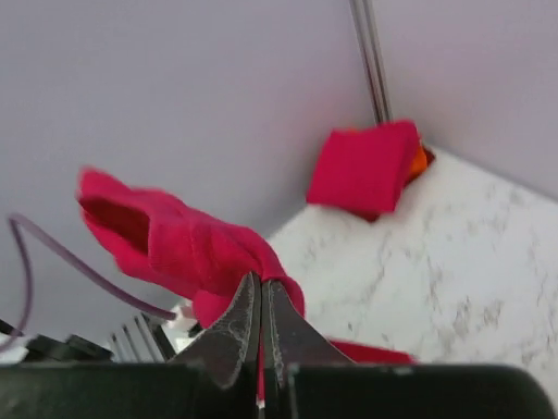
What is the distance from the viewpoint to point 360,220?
88.9cm

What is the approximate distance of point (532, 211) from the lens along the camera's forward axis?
76.9 cm

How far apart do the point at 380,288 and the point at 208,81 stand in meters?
0.482

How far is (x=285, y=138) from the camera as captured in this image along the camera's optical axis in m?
0.918

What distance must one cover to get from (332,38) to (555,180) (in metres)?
0.486

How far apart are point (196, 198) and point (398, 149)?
412mm

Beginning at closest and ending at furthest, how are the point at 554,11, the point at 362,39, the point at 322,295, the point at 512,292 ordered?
the point at 554,11 < the point at 512,292 < the point at 322,295 < the point at 362,39

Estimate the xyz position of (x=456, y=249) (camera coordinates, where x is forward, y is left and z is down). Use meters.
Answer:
(0.770, -0.320, 0.073)

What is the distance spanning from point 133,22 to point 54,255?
0.419 meters

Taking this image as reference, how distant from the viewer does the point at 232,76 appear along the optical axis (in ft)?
2.558

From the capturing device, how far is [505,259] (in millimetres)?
727

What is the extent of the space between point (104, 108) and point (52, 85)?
8.1 centimetres

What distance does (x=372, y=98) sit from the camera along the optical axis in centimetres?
100.1

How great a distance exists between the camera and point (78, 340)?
42.7 cm

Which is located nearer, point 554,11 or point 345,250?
point 554,11

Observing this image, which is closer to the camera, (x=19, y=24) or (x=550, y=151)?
(x=19, y=24)

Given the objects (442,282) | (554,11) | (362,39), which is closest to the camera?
(554,11)

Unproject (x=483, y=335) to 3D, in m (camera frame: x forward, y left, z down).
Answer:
(0.656, -0.317, 0.196)

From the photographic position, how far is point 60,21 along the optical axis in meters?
0.594

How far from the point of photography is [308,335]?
0.090 meters

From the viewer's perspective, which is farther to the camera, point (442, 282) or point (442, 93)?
point (442, 93)

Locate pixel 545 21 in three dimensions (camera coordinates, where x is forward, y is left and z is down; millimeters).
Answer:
(586, -359, -253)

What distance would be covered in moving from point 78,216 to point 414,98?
70.7 cm
